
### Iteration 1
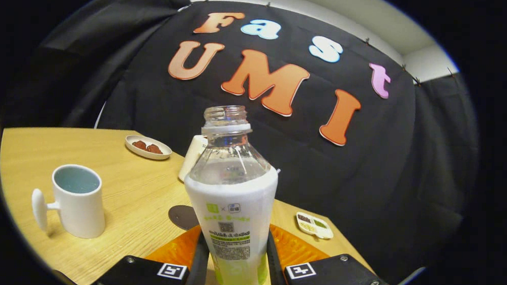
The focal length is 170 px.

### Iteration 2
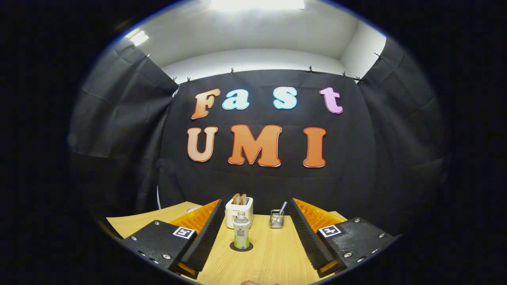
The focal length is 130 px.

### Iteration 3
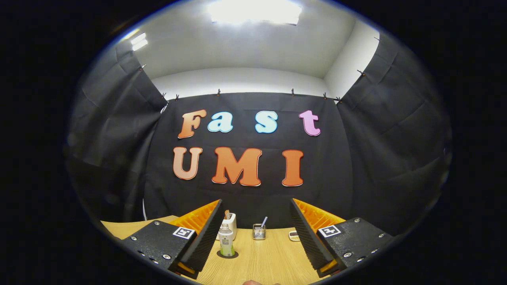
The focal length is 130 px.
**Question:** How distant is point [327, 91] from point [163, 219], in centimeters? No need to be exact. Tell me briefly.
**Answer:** approx 284 cm

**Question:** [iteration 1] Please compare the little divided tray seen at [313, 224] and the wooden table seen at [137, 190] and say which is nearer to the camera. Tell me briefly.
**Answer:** Should be the wooden table.

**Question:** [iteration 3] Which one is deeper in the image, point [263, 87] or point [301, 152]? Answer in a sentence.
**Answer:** Point [263, 87] sits farther back.

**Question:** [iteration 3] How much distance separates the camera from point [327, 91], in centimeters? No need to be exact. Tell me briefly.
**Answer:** Around 182 cm.

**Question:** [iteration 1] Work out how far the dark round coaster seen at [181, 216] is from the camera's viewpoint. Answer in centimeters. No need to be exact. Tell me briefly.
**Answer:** Maybe 27 cm.

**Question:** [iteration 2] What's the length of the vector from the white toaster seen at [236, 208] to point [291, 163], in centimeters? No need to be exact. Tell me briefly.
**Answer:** Straight line: 45 cm.

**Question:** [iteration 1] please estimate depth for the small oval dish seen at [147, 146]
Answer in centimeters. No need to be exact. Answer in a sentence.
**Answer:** Its depth is about 53 cm.

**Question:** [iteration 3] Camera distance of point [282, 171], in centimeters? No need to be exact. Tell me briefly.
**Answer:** Roughly 87 cm.

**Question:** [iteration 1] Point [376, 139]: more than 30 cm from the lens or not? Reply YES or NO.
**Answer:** YES

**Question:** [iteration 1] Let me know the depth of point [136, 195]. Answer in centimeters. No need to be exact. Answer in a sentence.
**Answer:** Its depth is about 26 cm.

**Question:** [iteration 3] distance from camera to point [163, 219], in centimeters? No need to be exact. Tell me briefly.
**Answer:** Roughly 59 cm from the viewpoint.

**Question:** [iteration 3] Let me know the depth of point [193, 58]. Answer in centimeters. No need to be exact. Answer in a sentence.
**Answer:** Point [193, 58] sits about 166 cm away.

